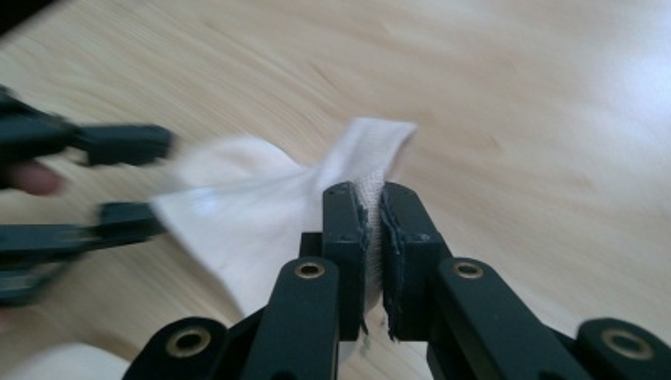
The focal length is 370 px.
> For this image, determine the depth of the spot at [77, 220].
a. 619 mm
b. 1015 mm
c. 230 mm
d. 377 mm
c
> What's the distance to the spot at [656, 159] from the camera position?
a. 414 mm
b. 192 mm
b
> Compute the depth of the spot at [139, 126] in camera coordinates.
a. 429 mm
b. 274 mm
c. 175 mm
c
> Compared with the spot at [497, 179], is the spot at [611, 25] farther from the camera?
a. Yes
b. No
a
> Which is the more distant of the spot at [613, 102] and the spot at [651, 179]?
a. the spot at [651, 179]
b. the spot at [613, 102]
b
